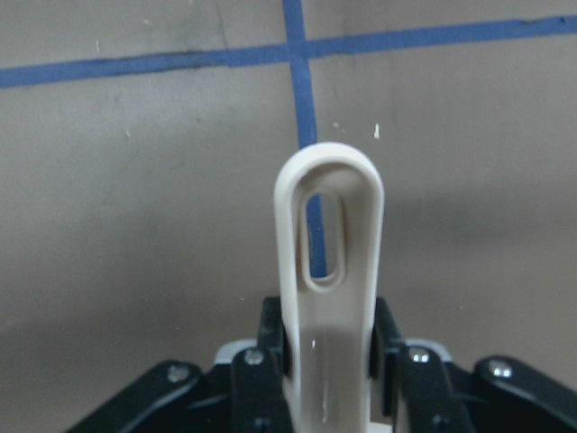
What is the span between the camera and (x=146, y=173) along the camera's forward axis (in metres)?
0.235

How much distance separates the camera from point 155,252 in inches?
9.53

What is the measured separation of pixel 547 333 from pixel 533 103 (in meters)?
0.137

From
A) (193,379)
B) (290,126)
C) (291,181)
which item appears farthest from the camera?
(290,126)

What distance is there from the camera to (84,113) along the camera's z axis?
0.750ft

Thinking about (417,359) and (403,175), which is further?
(403,175)

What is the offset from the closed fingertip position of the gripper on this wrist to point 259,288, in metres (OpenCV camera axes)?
(-0.033, 0.004, 0.088)

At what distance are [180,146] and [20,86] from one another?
0.090 metres

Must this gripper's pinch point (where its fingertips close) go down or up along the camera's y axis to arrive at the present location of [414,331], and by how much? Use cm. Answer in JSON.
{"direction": "down", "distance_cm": 3.1}

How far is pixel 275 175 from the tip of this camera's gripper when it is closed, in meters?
0.102

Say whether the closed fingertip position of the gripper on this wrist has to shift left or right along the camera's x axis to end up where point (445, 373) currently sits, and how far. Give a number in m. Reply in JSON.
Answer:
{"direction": "right", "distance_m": 0.025}

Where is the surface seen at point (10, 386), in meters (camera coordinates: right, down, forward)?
(-0.172, 0.103, 0.252)

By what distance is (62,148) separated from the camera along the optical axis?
0.231 metres

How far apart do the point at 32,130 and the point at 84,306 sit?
0.103 m

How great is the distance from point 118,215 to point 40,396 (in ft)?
0.406

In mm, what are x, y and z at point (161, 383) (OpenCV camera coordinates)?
(-32, 40, 99)

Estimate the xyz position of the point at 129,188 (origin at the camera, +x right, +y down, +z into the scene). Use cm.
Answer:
(-9.3, -1.5, 23.6)

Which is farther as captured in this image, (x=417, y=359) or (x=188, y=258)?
(x=188, y=258)

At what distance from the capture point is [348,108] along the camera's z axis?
0.233 metres

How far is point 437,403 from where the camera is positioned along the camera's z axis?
8.3 centimetres

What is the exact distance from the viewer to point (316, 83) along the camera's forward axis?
23.0 cm

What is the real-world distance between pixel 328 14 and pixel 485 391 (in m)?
0.196

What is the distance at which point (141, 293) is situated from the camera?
0.246 meters

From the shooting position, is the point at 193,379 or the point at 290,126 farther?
the point at 290,126

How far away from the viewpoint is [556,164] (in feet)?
0.792

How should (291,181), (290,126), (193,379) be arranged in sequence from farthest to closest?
(290,126) > (291,181) > (193,379)

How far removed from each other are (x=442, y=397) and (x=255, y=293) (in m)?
0.170
